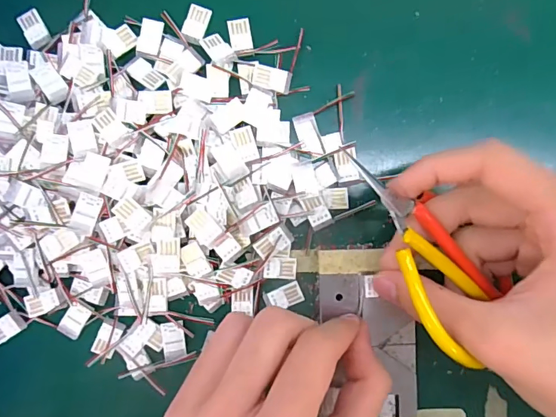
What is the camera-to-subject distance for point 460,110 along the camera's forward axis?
0.239 metres

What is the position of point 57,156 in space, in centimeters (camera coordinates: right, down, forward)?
(-10.9, -2.6, 22.1)

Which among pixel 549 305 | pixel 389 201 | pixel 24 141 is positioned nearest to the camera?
pixel 549 305

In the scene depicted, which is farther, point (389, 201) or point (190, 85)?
point (190, 85)

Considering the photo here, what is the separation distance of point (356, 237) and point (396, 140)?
0.186 feet

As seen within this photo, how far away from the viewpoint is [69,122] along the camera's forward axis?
0.734 feet

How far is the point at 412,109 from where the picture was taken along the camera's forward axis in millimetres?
239

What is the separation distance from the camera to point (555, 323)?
0.537 feet

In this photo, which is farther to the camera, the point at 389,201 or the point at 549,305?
the point at 389,201

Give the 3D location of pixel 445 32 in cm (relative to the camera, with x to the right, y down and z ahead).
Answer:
(9.1, -9.5, 23.9)

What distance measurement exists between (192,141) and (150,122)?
0.076 ft

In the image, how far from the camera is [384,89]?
9.42 inches

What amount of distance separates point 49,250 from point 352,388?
6.28 inches

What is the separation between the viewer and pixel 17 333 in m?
0.240

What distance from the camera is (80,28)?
23.5 cm

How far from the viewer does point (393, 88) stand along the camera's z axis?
0.785ft

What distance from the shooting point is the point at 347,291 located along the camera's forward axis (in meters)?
0.229

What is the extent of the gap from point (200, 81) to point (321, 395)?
6.36 inches

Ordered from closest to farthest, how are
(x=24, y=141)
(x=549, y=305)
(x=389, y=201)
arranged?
(x=549, y=305) → (x=389, y=201) → (x=24, y=141)

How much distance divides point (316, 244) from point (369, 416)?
0.087 m

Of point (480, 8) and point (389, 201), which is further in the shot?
point (480, 8)

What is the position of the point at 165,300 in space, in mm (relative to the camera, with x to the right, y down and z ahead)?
(-59, 48, 233)

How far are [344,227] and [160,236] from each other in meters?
0.096
